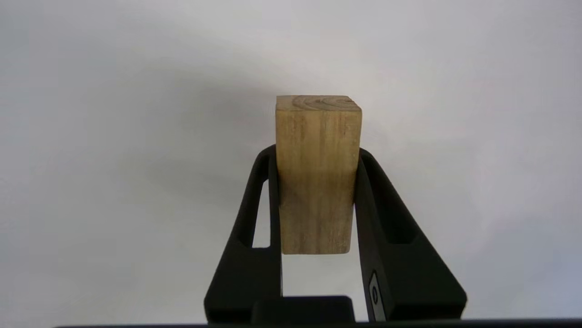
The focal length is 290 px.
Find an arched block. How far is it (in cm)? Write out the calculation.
Location: (318, 173)
Opposite edges: (278, 174), (355, 174)
Span in pixels = 355 - 278 = 77 px
True span ≈ 2.8 cm
Distance = focal length · true span / span in pixels = 290 · 2.8 / 77 = 10.5 cm
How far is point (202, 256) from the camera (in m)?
0.209
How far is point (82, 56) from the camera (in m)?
0.155
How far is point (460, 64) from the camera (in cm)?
19.1
